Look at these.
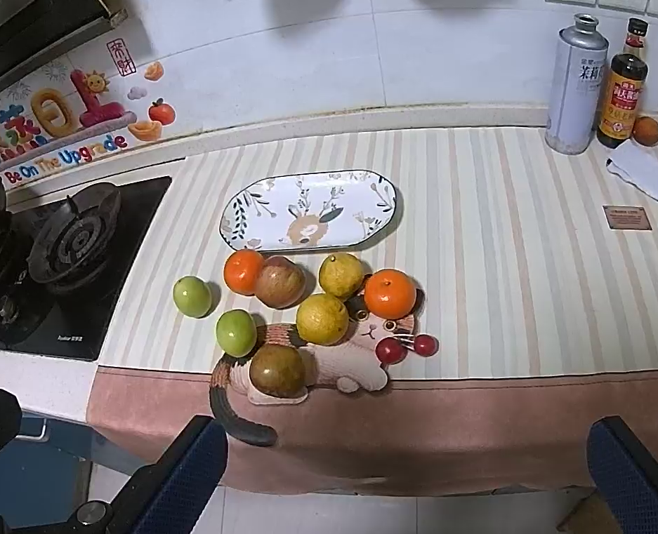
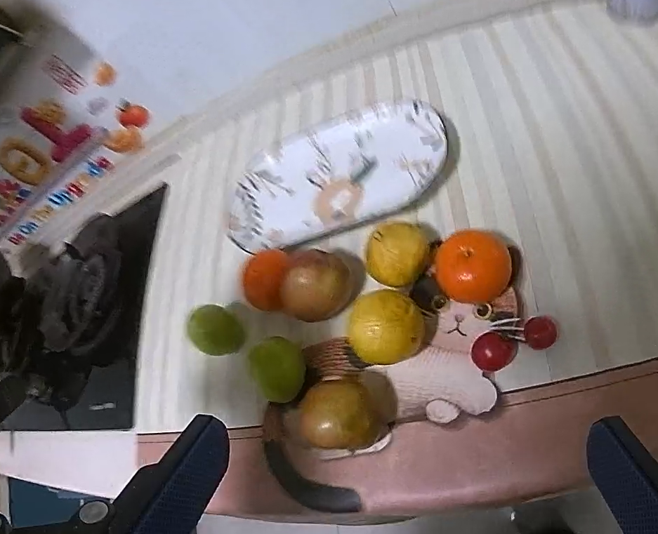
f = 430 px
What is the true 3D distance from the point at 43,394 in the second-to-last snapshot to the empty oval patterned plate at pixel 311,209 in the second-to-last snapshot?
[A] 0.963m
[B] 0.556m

[B]

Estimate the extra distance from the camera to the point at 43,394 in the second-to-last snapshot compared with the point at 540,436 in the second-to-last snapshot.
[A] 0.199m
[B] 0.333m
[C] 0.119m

[A]

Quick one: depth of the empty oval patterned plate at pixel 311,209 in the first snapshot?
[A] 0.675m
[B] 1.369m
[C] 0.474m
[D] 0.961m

[A]

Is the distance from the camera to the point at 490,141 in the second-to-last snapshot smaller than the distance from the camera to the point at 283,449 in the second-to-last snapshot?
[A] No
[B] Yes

[A]

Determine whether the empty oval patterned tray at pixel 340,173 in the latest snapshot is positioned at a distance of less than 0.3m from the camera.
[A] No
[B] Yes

[A]

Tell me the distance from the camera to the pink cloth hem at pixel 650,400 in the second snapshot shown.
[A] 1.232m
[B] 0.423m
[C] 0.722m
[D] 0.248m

[D]

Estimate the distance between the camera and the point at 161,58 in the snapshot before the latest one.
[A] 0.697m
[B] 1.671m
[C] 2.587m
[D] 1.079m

[A]

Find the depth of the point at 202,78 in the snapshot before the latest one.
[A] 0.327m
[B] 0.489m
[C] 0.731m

[C]

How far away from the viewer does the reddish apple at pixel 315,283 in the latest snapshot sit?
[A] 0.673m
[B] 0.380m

[B]

